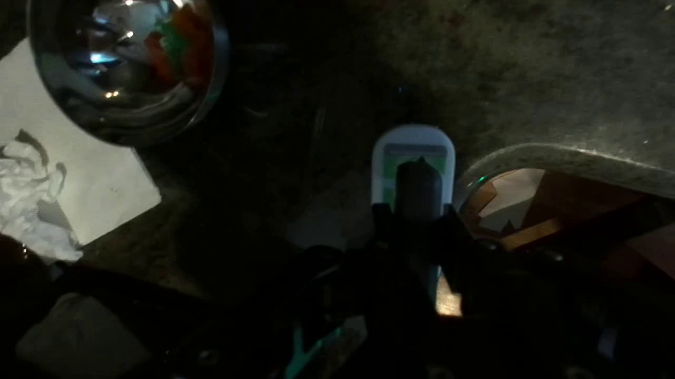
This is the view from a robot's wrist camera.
[request] what is distance of point (73, 78) to the camera
(a) 24.7 in
(b) 15.3 in
(c) 9.5 in
[reply] (c)
[request] what is distance of point (529, 195) to the camera
(a) 120.7 in
(b) 72.5 in
(c) 43.5 in
[reply] (c)
[request] what is distance of point (626, 36) to the camera
(a) 4.1 in
(b) 40.3 in
(c) 8.8 in
(d) 18.8 in
[reply] (c)
[request] what is distance of point (524, 244) to the camera
(a) 44.4 in
(b) 72.8 in
[reply] (a)
[request] what is distance of point (374, 122) to the camera
(a) 5.2 in
(b) 2.6 in
(c) 1.3 in
(d) 10.5 in
[reply] (d)
[request] what is distance of point (116, 166) to the camera
(a) 12.4 in
(b) 7.7 in
[reply] (a)
